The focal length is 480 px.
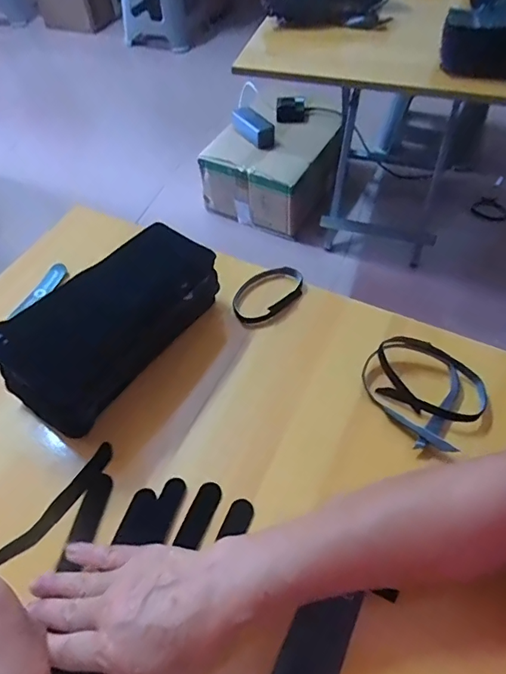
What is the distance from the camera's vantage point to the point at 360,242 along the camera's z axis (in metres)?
1.241

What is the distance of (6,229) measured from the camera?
1363 mm

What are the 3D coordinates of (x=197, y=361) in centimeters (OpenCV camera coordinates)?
(-5.6, 2.4, 48.0)

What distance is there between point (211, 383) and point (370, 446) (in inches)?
6.48

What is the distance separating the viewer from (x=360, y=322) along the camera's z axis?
495mm

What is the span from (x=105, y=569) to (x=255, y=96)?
128.4cm

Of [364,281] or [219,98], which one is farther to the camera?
[219,98]

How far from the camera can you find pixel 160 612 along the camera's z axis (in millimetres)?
283

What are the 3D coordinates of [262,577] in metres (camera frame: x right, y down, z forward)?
(0.006, 0.146, 0.289)

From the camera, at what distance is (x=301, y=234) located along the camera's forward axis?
4.167 ft

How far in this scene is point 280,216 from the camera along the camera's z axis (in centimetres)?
125.3

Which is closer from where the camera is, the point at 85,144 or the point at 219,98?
the point at 219,98

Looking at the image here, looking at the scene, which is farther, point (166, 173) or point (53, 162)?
point (53, 162)

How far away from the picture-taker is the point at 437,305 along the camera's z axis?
1.257 metres

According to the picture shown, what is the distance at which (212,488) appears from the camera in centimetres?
39.2

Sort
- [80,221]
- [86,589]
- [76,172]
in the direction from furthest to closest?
[76,172], [80,221], [86,589]

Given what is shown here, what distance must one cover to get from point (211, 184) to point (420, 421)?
104.2cm

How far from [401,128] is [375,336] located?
1214mm

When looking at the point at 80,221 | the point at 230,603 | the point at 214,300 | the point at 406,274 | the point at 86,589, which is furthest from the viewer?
the point at 406,274

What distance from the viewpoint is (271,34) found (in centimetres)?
98.6

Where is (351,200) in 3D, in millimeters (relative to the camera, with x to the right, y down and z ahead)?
(322, -447, 1558)

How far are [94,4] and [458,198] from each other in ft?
6.147

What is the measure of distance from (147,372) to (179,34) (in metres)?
2.181
